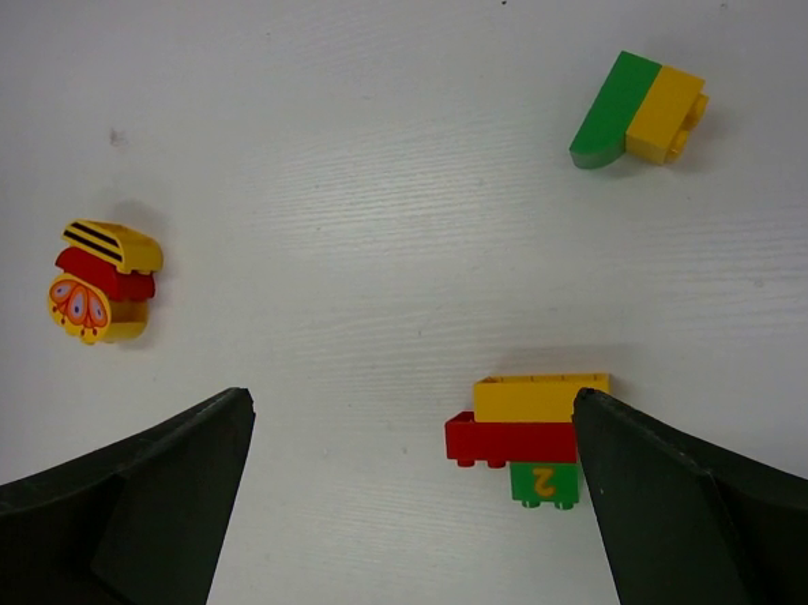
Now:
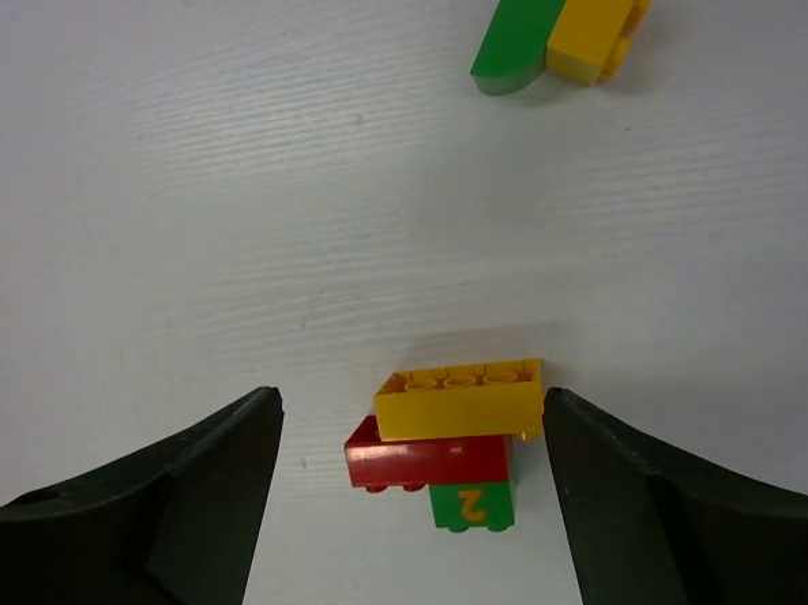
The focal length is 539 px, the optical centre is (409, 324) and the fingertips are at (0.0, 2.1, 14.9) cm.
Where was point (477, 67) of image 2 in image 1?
[574, 145]
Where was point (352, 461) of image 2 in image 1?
[449, 437]
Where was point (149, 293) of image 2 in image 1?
[301, 301]
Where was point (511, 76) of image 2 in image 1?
[598, 153]
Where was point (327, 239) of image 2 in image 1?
[447, 268]
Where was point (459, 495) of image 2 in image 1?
[534, 472]
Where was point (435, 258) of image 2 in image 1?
[530, 287]
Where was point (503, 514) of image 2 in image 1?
[569, 491]
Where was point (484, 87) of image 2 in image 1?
[578, 162]
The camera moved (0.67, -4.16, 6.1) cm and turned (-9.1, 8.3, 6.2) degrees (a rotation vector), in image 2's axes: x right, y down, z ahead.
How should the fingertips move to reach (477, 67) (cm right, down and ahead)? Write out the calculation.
Same point in image 1: (574, 145)
Lens distortion: small
With the camera's turn undone = (574, 145) rotated by (9.1, -8.3, -6.2) degrees = (475, 38)
Shift in y = 38 - 67 = -29 px
Pixels from centre = 38 - 324 = -286 px
Depth = (focal length * move down - pixels from centre * move ahead) / shift = (539 * (-4.16) - (-286) * 6.1) / (-29) = (-2242.24 - (-1744.6)) / (-29) = -497.64 / (-29) = 17.2 cm
Right of the camera = (x - centre x) * depth / focal length = (477 - 409) * 17.2 / 539 = 2.2 cm
Down from the camera = (y - centre y) * depth / focal length = (67 - 324) * 17.2 / 539 = -8.2 cm
Offset = (right, down, depth) - fingertips = (2.2, -8.2, 17.2) - (0.0, 2.1, 14.9) = (2.2, -10.3, 2.3) cm
Would closing now pinch that exact spot? no
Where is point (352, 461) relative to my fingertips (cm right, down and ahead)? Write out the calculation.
Same point in image 1: (449, 437)
Lens distortion: small
With the camera's turn undone = (449, 437) rotated by (9.1, -8.3, -6.2) degrees = (378, 349)
Shift in y = 349 - 461 = -112 px
Pixels from centre = 349 - 324 = 25 px
Depth = (focal length * move down - pixels from centre * move ahead) / shift = (539 * (-4.16) - 25 * 6.1) / (-112) = (-2242.24 - 152.5) / (-112) = -2394.74 / (-112) = 21.4 cm
Right of the camera = (x - centre x) * depth / focal length = (352 - 409) * 21.4 / 539 = -2.3 cm
Down from the camera = (y - centre y) * depth / focal length = (461 - 324) * 21.4 / 539 = 5.4 cm
Offset = (right, down, depth) - fingertips = (-2.3, 5.4, 21.4) - (0.0, 2.1, 14.9) = (-2.3, 3.3, 6.5) cm
Would closing now pinch that exact spot? no
